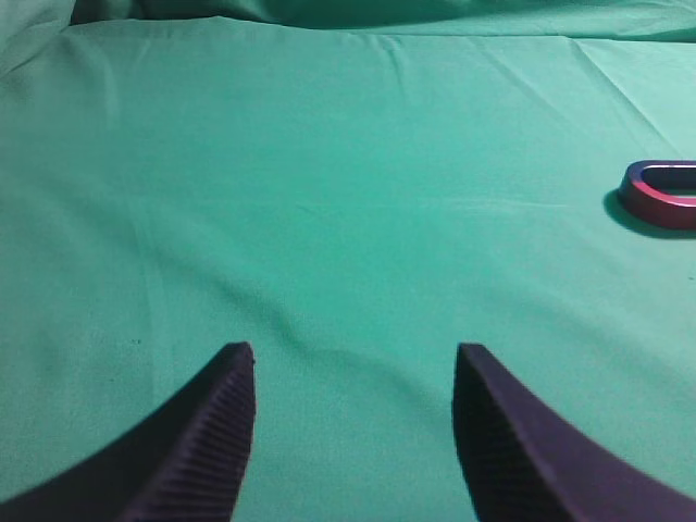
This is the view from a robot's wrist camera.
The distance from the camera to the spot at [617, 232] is 33cm.
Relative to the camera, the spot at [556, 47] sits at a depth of 57cm.
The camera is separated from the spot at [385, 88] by 48cm.
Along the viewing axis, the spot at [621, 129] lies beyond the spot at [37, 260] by 15cm.
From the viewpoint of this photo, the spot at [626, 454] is 21cm away.
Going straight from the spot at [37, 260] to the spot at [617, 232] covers 34cm.
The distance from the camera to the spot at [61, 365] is 24cm.
